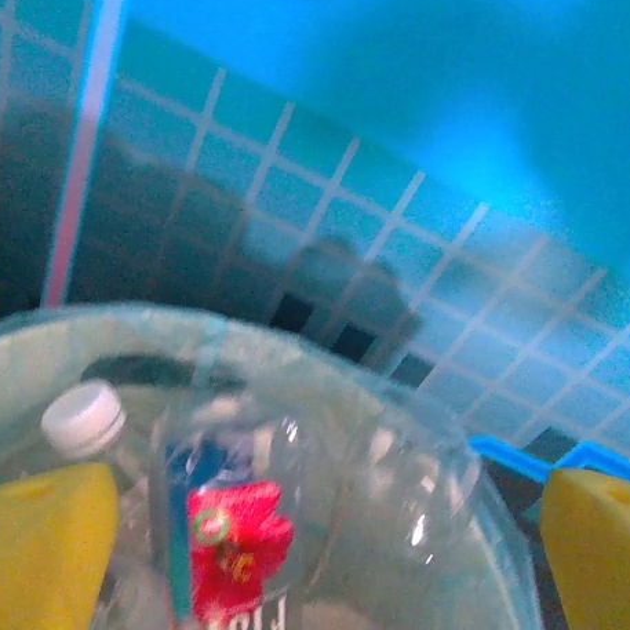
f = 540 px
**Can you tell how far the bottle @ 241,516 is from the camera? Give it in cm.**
19.4 centimetres.

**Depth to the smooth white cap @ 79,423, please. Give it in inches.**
8.2 inches.

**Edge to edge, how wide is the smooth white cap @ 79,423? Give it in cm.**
3.1 centimetres.

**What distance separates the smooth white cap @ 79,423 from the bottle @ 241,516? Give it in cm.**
7.3 centimetres.

